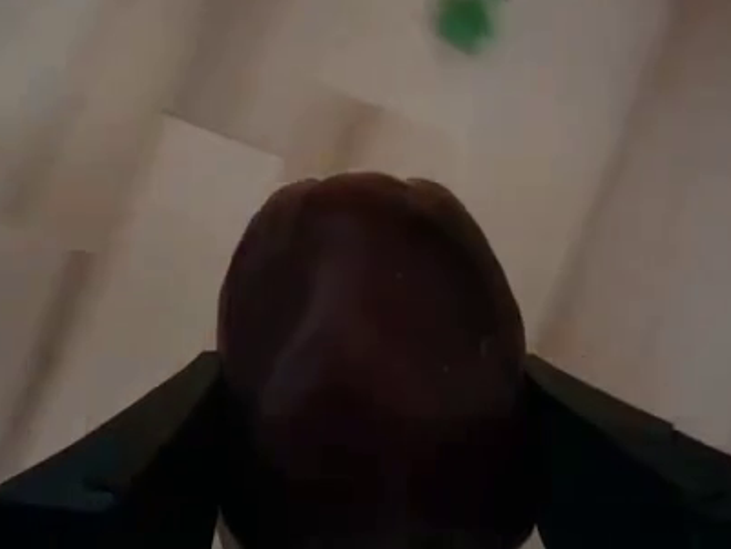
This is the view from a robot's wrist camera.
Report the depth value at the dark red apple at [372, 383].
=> Roughly 8.4 cm from the viewpoint.
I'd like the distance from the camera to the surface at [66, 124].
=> About 18.7 cm.
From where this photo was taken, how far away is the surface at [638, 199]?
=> I'd say 18.9 cm.
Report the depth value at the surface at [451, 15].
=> I'd estimate 19.0 cm.
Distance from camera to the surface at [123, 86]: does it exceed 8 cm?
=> yep
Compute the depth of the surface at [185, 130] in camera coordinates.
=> Maybe 18.8 cm.
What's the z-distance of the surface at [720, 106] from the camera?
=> About 19.0 cm.
